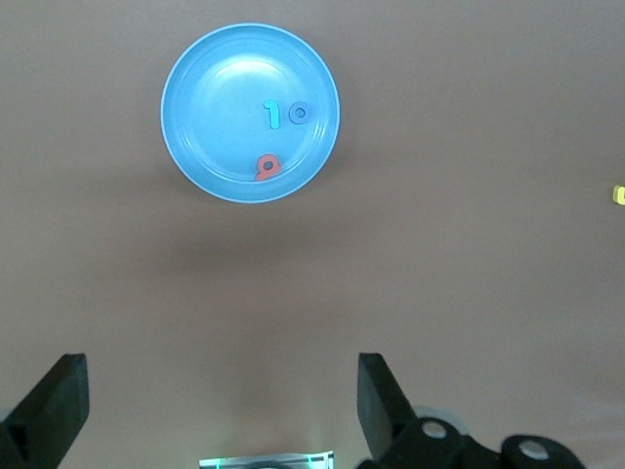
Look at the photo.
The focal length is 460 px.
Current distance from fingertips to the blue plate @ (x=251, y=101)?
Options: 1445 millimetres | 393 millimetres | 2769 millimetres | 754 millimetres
393 millimetres
